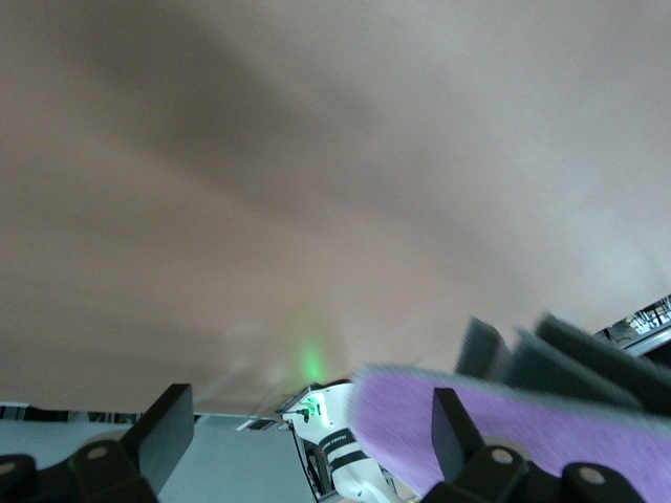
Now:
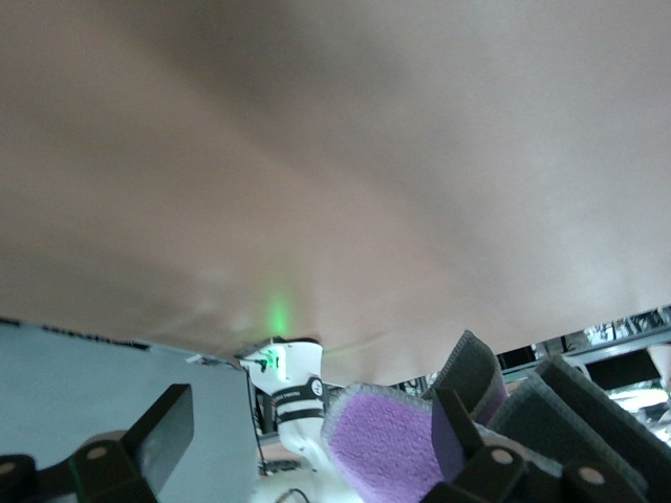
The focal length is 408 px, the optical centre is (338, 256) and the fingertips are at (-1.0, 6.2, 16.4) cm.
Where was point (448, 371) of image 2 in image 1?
[462, 357]
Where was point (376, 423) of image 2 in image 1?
[393, 401]
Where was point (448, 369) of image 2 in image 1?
[461, 356]
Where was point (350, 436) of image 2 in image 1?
[373, 418]
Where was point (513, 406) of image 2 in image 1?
[513, 364]
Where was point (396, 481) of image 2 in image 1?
[420, 448]
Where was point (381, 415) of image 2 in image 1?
[395, 392]
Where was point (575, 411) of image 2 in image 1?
[571, 359]
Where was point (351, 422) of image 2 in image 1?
[371, 405]
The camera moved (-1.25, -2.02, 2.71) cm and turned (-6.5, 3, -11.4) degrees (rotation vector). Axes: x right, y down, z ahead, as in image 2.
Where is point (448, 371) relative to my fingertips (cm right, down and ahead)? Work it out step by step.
Same point in image 1: (462, 357)
Lens distortion: small
With the camera's turn undone = (462, 357) rotated by (6.5, -3, 11.4) degrees = (420, 328)
Shift in y = 328 - 371 = -43 px
Pixels from centre = 328 - 256 = 72 px
Depth = (focal length * move down - pixels from centre * move ahead) / shift = (408 * (-2.02) - 72 * 2.71) / (-43) = (-824.16 - 195.12) / (-43) = -1019.28 / (-43) = 23.7 cm
Right of the camera = (x - centre x) * depth / focal length = (448 - 338) * 23.7 / 408 = 6.4 cm
Down from the camera = (y - centre y) * depth / focal length = (371 - 256) * 23.7 / 408 = 6.7 cm
From the fingertips = (right, down, depth) - fingertips = (6.4, 6.7, 23.7) - (-1.0, 6.2, 16.4) = (7.4, 0.5, 7.3) cm
Would closing now pinch that exact spot? no
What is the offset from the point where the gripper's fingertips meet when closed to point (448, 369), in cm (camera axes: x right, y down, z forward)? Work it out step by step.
Same point in image 1: (461, 356)
Lens distortion: small
With the camera's turn undone = (461, 356) rotated by (6.5, -3, 11.4) degrees = (419, 327)
Shift in y = 327 - 369 = -42 px
Pixels from centre = 327 - 256 = 71 px
Depth = (focal length * move down - pixels from centre * move ahead) / shift = (408 * (-2.02) - 71 * 2.71) / (-42) = (-824.16 - 192.41) / (-42) = -1016.57 / (-42) = 24.2 cm
Right of the camera = (x - centre x) * depth / focal length = (448 - 338) * 24.2 / 408 = 6.5 cm
Down from the camera = (y - centre y) * depth / focal length = (369 - 256) * 24.2 / 408 = 6.7 cm
From the fingertips = (right, down, depth) - fingertips = (6.5, 6.7, 24.2) - (-1.0, 6.2, 16.4) = (7.5, 0.5, 7.8) cm
Would closing now pinch that exact spot? no
